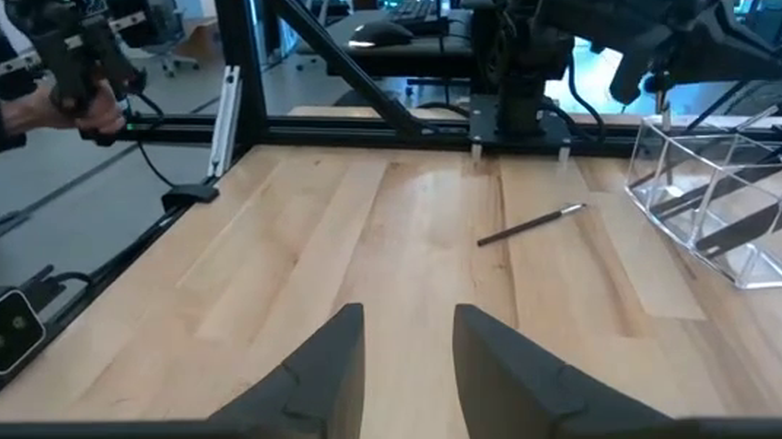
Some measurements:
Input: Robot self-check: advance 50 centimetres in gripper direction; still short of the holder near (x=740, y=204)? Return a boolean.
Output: false
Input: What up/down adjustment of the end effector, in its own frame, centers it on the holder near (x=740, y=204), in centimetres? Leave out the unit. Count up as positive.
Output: -4.8
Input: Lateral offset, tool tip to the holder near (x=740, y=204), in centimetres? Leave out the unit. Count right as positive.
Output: +28.9
